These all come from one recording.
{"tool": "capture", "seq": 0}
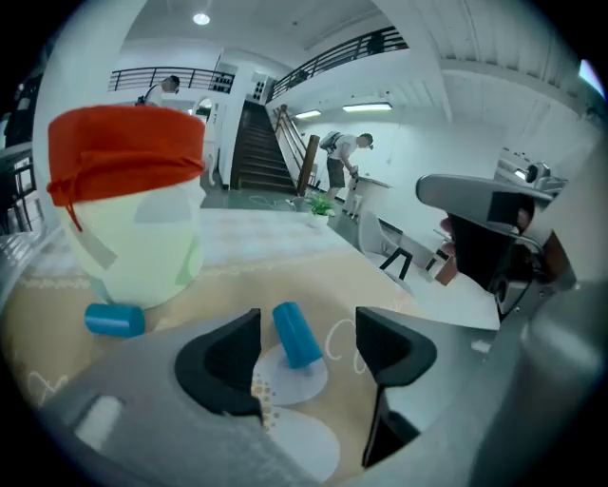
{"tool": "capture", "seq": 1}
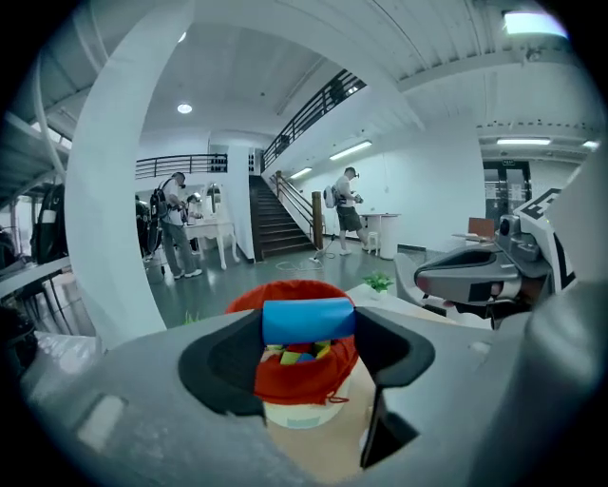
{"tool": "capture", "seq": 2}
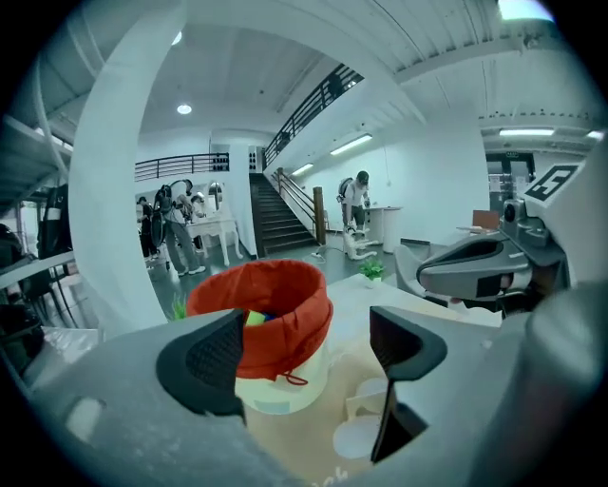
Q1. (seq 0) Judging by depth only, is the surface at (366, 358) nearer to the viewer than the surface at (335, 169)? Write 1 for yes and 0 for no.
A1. 1

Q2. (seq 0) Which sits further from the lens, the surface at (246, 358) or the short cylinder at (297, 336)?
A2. short cylinder at (297, 336)

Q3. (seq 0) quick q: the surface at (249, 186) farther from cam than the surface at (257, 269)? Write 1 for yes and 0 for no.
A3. 1

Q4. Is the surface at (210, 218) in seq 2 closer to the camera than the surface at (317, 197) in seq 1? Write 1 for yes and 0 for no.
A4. 1

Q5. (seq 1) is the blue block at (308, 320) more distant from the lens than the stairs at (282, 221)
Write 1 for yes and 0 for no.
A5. 0

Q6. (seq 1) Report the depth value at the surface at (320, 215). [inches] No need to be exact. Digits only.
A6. 121

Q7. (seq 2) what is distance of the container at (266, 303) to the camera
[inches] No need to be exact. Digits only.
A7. 11

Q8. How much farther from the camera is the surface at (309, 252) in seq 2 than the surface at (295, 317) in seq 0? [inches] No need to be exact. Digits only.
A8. 103

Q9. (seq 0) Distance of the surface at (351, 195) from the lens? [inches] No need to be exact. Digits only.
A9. 107

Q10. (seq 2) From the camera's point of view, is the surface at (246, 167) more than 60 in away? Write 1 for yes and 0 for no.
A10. 1

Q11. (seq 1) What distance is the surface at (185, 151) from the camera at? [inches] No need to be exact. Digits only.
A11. 164

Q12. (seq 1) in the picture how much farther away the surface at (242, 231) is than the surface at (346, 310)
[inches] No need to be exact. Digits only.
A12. 103

